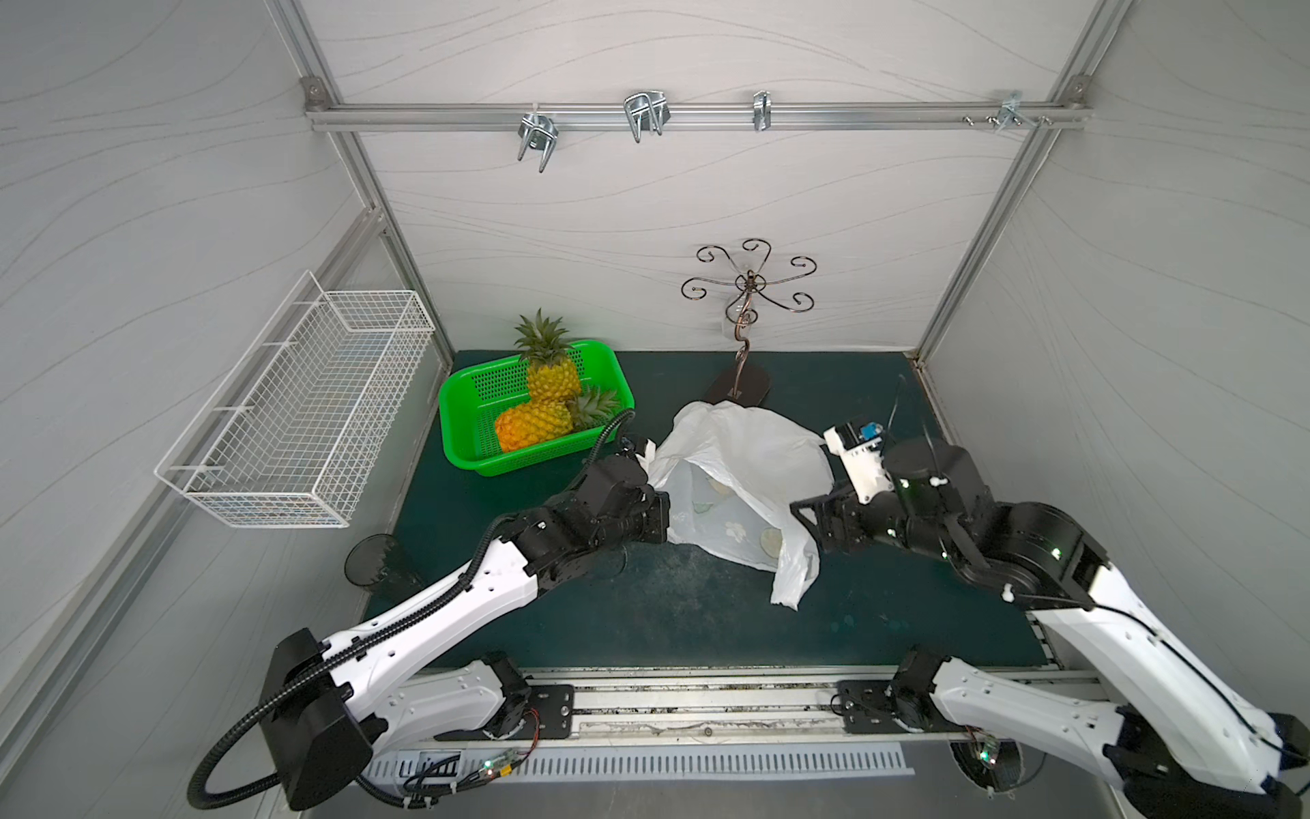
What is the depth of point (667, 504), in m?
0.669
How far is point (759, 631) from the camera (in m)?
0.832
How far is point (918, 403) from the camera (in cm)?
116.3
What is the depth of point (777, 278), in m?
0.911
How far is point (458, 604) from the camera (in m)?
0.469
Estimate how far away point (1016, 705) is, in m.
0.557
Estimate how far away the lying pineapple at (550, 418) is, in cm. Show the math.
Physical size: about 22.3 cm
Edges: (494, 432), (606, 405)
Size in the image = sqrt((606 - 494)^2 + (432 - 405)^2) = 115 px
Focal length: about 500 px
Depth = focal length * physical size / size in the image = 500 * 22.3 / 115 = 97.0 cm
